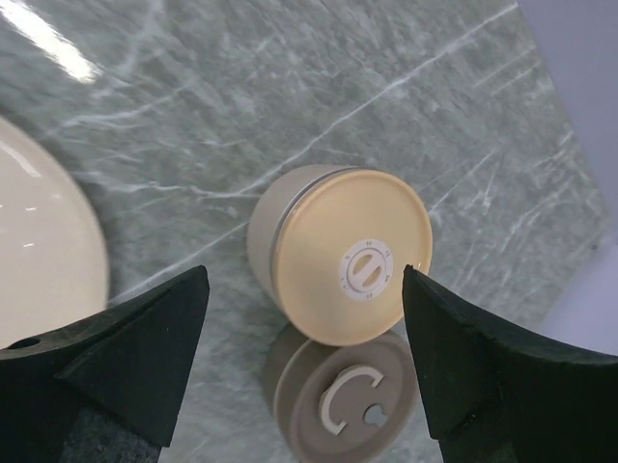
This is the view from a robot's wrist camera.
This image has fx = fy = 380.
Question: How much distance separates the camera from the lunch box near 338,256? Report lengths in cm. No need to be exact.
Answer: 24 cm

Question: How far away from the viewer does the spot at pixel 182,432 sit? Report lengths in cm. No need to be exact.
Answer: 29 cm

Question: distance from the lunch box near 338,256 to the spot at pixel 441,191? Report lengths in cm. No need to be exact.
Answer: 17 cm

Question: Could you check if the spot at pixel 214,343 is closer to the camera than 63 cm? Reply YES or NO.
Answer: YES

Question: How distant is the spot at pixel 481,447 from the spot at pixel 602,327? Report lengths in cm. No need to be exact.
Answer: 53 cm

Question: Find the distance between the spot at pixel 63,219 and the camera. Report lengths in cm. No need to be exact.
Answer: 22 cm

